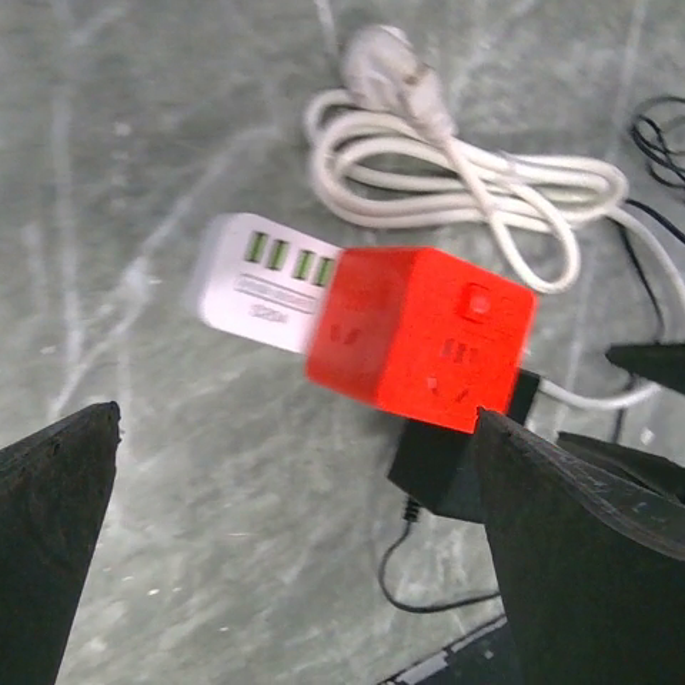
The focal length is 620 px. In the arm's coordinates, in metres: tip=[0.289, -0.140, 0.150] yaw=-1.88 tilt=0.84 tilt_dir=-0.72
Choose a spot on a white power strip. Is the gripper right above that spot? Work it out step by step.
White power strip: at (267, 267)
Going straight down, the gripper lands at: (178, 344)
Error right in the picture ≈ 0.031 m
Error up in the picture ≈ 0.034 m
Picture right, in the arm's axes = (cos(yaw), sin(yaw)) = (cos(-1.88), sin(-1.88)) = (-0.304, -0.953)
Picture up, in the arm's axes = (-sin(yaw), cos(yaw)) = (0.953, -0.304)
Move = error right * picture right + error up * picture up = 0.031 * (-0.304, -0.953) + 0.034 * (0.953, -0.304) = (0.023, -0.040) m
New position = tip + move = (0.289, -0.140) + (0.023, -0.040) = (0.312, -0.180) m
Distance to move = sqrt(0.023^2 + (-0.040)^2) = 0.046 m
Lined up (within 0.02 m)? 0.046 >= 0.02, so no
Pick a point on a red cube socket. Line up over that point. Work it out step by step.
Red cube socket: at (423, 328)
Going straight down, the gripper lands at: (178, 344)
Error right in the picture ≈ 0.066 m
Error up in the picture ≈ 0.014 m
Picture right, in the arm's axes = (cos(yaw), sin(yaw)) = (cos(-1.88), sin(-1.88)) = (-0.304, -0.953)
Picture up, in the arm's axes = (-sin(yaw), cos(yaw)) = (0.953, -0.304)
Move = error right * picture right + error up * picture up = 0.066 * (-0.304, -0.953) + 0.014 * (0.953, -0.304) = (-0.007, -0.067) m
New position = tip + move = (0.289, -0.140) + (-0.007, -0.067) = (0.282, -0.207) m
Distance to move = sqrt((-0.007)^2 + (-0.067)^2) = 0.067 m
Already lined up (within 0.02 m)? 0.067 >= 0.02, so no
